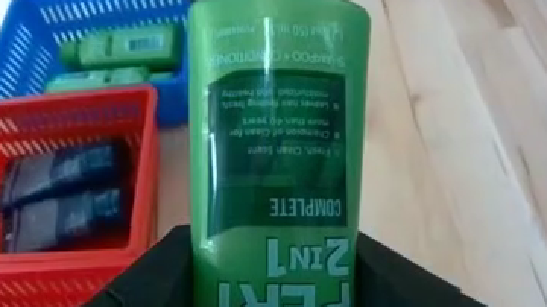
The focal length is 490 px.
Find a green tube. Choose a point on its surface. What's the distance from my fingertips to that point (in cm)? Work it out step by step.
Where the fingertips would meet: at (267, 251), depth ≈ 11.0 cm
Green tube: at (274, 190), depth ≈ 8.5 cm
Ahead = object depth - fingertip depth = 8.5 - 11.0 = -2.5 cm
Right of the fingertips ≈ -0.1 cm
Down from the fingertips ≈ -1.5 cm
Straight-line distance = √(ahead² + right² + down²) = √((-2.5)² + (-0.1)² + (-1.5)²) = 2.9 cm
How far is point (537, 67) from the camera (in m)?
0.324
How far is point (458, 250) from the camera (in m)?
0.273
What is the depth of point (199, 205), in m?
0.091
